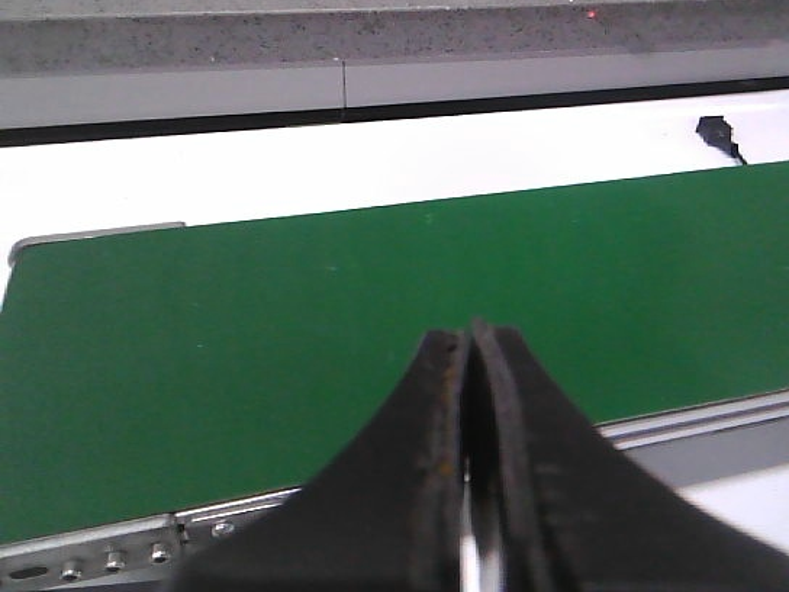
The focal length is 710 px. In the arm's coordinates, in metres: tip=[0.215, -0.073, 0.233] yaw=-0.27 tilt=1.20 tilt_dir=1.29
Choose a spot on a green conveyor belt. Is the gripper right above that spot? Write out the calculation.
Green conveyor belt: at (195, 366)
Going straight down, the gripper lands: below the image
Error right in the image ≈ -0.102 m
Error up in the image ≈ 0.121 m
Image right, in the arm's axes = (cos(yaw), sin(yaw)) = (cos(-0.27), sin(-0.27)) = (0.964, -0.267)
Image up, in the arm's axes = (-sin(yaw), cos(yaw)) = (0.267, 0.964)
Move = error right × image right + error up × image up = -0.102 × (0.964, -0.267) + 0.121 × (0.267, 0.964) = (-0.066, 0.144) m
New position = tip + move = (0.215, -0.073) + (-0.066, 0.144) = (0.149, 0.071) m
Length of the move = √((-0.066)² + 0.144²) = 0.158 m
Lined up (within 0.02 m)? 0.158 ≥ 0.02, so no
